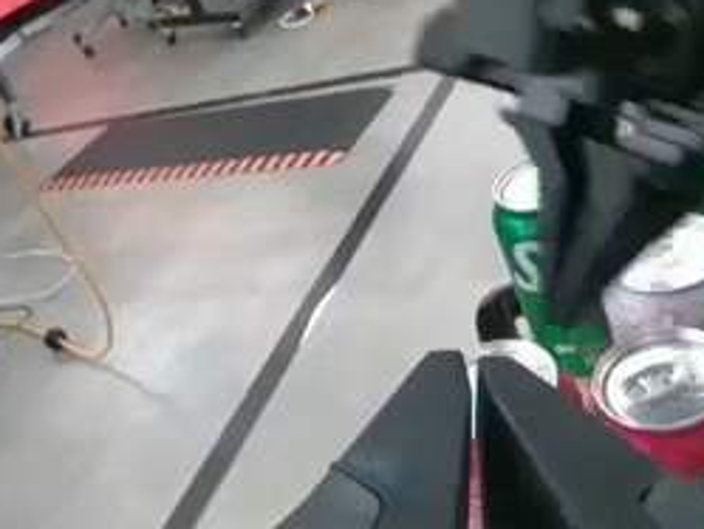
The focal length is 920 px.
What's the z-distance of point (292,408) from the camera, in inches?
79.7 inches
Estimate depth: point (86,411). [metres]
2.318 metres
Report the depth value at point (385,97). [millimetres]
3112 millimetres
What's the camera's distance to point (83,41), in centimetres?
499.5 centimetres
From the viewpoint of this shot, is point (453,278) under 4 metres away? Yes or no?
yes
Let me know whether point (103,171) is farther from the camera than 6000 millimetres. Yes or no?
no
